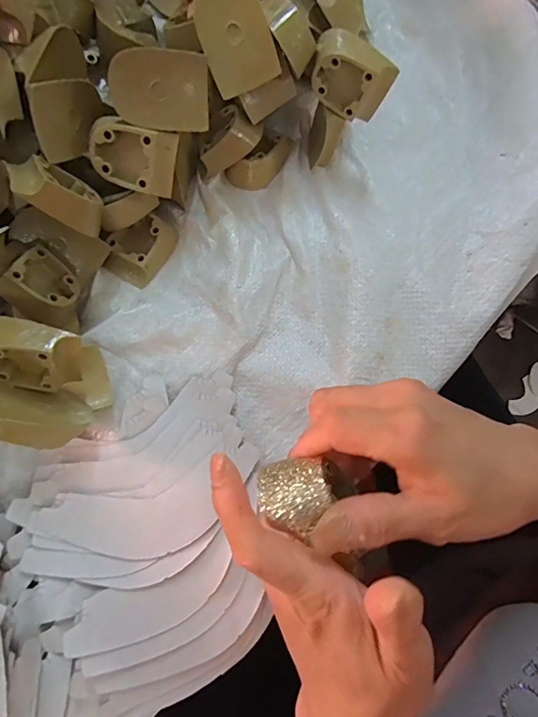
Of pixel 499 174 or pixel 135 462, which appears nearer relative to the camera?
pixel 135 462

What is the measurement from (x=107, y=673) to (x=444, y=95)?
470mm

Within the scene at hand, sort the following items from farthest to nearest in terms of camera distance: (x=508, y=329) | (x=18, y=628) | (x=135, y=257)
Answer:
(x=508, y=329), (x=135, y=257), (x=18, y=628)

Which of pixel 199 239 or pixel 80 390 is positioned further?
pixel 199 239

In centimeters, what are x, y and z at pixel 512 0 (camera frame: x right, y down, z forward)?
(19.5, -28.6, 33.3)

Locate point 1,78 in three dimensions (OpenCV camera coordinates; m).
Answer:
(-0.154, -0.161, 0.240)

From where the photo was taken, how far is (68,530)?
0.818 ft

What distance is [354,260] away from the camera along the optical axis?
0.953 feet

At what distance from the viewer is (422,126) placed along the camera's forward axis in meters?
0.34

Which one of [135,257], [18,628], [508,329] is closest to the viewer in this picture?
[18,628]

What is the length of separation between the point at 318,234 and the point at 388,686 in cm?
26.4

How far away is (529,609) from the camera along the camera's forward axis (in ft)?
0.80

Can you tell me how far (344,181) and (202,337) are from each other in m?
0.17

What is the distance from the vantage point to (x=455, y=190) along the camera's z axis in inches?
12.73

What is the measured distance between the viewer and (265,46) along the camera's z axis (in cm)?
25.6

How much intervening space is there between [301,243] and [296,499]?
0.19m

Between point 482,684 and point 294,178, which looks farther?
point 294,178

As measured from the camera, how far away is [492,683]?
9.13 inches

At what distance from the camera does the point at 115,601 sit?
23.6cm

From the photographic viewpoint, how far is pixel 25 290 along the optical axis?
25.5 centimetres

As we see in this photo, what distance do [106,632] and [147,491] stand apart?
0.08 metres

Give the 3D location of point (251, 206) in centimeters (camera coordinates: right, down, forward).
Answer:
(-1.4, -11.7, 32.1)

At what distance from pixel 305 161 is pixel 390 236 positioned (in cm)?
9.2
